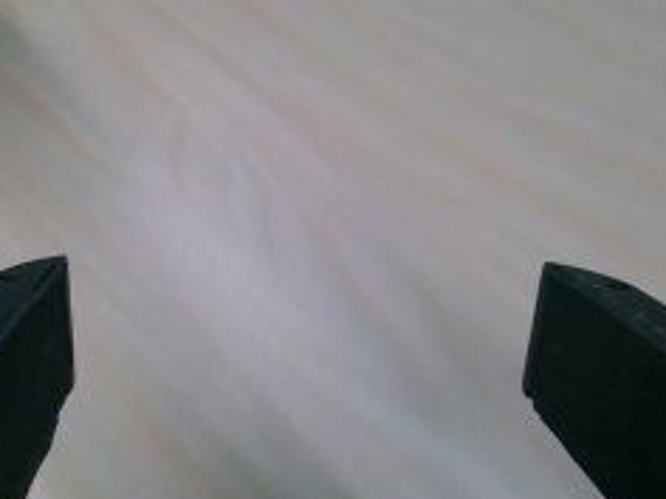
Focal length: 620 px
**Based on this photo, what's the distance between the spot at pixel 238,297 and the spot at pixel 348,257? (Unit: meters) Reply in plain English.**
The 3D distance between the spot at pixel 238,297 and the spot at pixel 348,257 comes to 0.035 m.

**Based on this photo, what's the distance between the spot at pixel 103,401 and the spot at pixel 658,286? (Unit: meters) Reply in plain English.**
The 3D distance between the spot at pixel 103,401 and the spot at pixel 658,286 comes to 0.163 m.

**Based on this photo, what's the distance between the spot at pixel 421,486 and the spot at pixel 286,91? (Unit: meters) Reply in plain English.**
The 3D distance between the spot at pixel 421,486 and the spot at pixel 286,91 comes to 0.139 m.

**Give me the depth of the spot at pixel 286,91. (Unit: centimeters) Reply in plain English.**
Relative to the camera, the spot at pixel 286,91 sits at a depth of 22.2 cm.

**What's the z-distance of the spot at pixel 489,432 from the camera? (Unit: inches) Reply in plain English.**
The z-distance from the camera to the spot at pixel 489,432 is 6.4 in.

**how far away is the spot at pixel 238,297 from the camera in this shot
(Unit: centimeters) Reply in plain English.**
The distance between the lens and the spot at pixel 238,297 is 17.3 cm.

